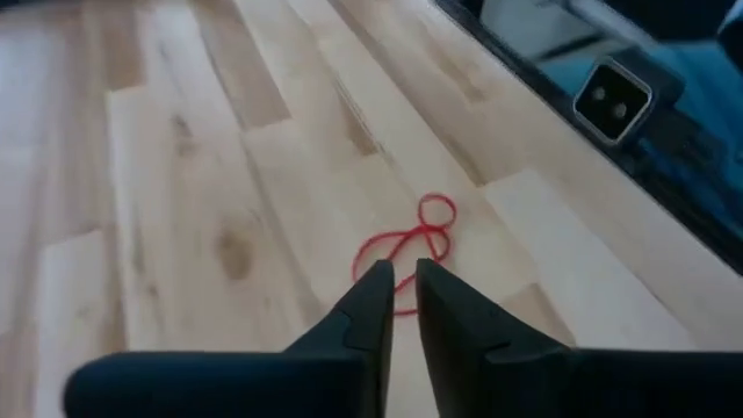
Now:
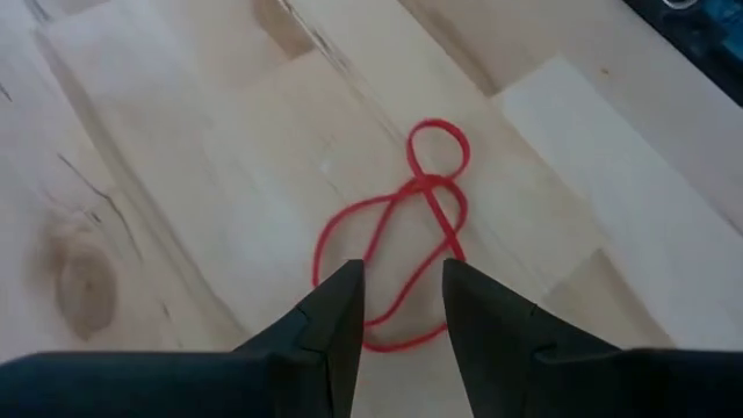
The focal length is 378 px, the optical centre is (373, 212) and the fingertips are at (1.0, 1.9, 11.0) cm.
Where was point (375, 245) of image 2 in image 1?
[391, 259]
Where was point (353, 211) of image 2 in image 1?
[382, 239]
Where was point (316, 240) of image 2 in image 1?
[358, 251]
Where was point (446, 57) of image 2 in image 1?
[454, 162]
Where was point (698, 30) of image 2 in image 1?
[633, 159]
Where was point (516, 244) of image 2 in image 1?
[478, 270]
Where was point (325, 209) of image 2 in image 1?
[366, 236]
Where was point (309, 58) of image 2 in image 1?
[373, 157]
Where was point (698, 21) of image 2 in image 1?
[634, 153]
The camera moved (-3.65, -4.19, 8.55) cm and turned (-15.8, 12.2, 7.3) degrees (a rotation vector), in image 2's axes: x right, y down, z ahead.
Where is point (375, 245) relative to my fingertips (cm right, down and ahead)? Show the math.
Match in image 1: (391, 259)
Lens distortion: small
Without the rotation = (391, 259) rotated by (15.8, -12.2, -7.3) degrees = (309, 156)
Parallax in y = 156 - 245 = -89 px
Pixels from centre = 156 - 212 = -56 px
Depth = (focal length * move down - pixels from centre * move ahead) / parallax = (378 * (-4.19) - (-56) * 8.55) / (-89) = (-1583.82 - (-478.8)) / (-89) = -1105.02 / (-89) = 12.4 cm
Right of the camera = (x - centre x) * depth / focal length = (375 - 373) * 12.4 / 378 = 0.1 cm
Down from the camera = (y - centre y) * depth / focal length = (245 - 212) * 12.4 / 378 = 1.1 cm
Offset = (right, down, depth) - fingertips = (0.1, 1.1, 12.4) - (1.0, 1.9, 11.0) = (-0.9, -0.8, 1.4) cm
Between the fingers? no
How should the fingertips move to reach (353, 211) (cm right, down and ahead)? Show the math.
Match in image 1: (382, 239)
Lens distortion: small
Without the rotation = (382, 239) rotated by (15.8, -12.2, -7.3) degrees = (296, 137)
Parallax in y = 137 - 211 = -74 px
Pixels from centre = 137 - 212 = -75 px
Depth = (focal length * move down - pixels from centre * move ahead) / parallax = (378 * (-4.19) - (-75) * 8.55) / (-74) = (-1583.82 - (-641.25)) / (-74) = -942.57 / (-74) = 12.7 cm
Right of the camera = (x - centre x) * depth / focal length = (353 - 373) * 12.7 / 378 = -0.7 cm
Down from the camera = (y - centre y) * depth / focal length = (211 - 212) * 12.7 / 378 = 0.0 cm
Offset = (right, down, depth) - fingertips = (-0.7, 0.0, 12.7) - (1.0, 1.9, 11.0) = (-1.7, -1.9, 1.7) cm
Between the fingers? no
